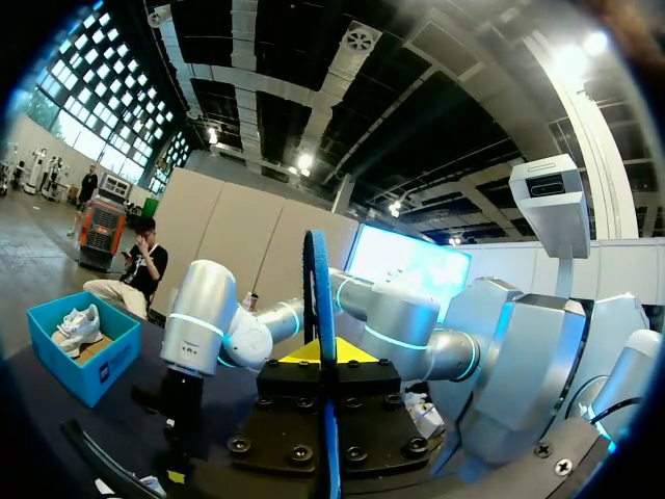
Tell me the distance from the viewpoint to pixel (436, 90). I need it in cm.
302.9 cm

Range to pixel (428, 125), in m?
3.937 m

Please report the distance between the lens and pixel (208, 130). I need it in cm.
567.7 cm

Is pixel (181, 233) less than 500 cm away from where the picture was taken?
yep

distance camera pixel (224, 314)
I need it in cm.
31.5 cm

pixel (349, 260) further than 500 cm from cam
nope

